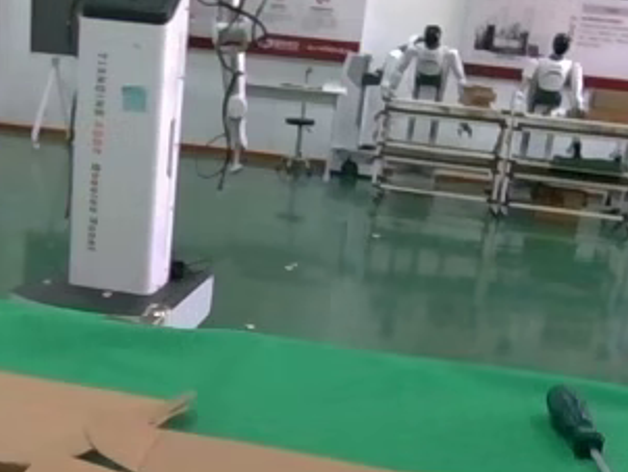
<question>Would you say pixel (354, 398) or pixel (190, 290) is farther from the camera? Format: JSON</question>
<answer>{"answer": "pixel (190, 290)"}</answer>
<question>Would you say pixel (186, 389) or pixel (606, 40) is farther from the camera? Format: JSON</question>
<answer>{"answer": "pixel (606, 40)"}</answer>
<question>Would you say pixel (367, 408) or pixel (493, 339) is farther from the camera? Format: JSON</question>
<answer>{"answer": "pixel (493, 339)"}</answer>
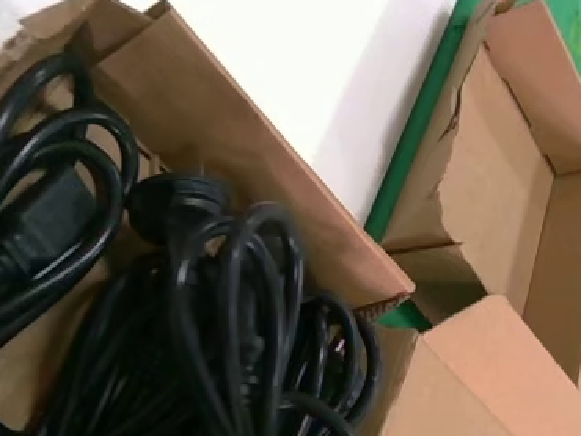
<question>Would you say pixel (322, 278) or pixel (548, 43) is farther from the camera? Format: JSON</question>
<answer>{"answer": "pixel (548, 43)"}</answer>
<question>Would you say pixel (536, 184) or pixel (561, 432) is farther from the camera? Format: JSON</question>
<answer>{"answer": "pixel (536, 184)"}</answer>
